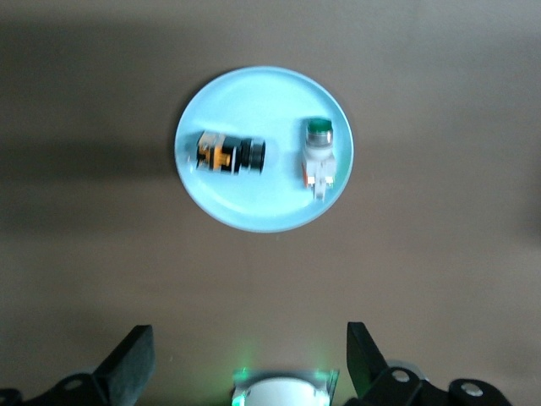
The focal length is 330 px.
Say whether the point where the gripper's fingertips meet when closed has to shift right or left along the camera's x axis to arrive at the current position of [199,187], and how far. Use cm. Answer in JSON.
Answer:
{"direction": "left", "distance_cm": 7.3}

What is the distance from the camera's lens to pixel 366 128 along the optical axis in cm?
34.5

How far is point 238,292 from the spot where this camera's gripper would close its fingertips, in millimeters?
326

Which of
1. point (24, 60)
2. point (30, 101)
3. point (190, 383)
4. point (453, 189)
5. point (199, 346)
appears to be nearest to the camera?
point (24, 60)

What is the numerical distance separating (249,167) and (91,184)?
0.19m

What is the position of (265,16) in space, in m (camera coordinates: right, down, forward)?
(-0.007, -0.167, 0.286)

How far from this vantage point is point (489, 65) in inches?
12.21

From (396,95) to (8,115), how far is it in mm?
395

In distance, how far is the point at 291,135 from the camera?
0.35 meters

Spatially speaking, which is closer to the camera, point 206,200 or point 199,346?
point 206,200

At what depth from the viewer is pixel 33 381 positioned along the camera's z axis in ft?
2.01

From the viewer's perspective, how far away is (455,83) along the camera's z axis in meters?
0.32

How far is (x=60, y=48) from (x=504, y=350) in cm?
76.7

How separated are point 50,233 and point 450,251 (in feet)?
1.73

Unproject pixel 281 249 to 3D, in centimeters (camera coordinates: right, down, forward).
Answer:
(1.1, 5.8, 43.7)

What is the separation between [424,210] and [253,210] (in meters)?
0.21

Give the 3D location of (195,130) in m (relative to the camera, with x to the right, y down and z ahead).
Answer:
(-0.081, -0.079, 0.340)

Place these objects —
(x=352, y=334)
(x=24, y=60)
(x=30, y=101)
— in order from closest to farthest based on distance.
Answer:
(x=352, y=334), (x=24, y=60), (x=30, y=101)

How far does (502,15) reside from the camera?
0.29 m

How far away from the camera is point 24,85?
31.7 cm

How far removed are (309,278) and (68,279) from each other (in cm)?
34.5

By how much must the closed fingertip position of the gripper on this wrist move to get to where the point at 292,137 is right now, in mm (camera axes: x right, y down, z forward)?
(30, -135, 183)

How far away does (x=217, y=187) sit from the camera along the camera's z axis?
37.9cm

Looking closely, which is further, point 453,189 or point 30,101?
point 453,189

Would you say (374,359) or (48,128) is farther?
(48,128)

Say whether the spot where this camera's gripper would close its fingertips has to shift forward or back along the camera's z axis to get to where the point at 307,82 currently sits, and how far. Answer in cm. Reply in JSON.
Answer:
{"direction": "forward", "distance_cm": 14.4}

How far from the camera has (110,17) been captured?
28.6 centimetres
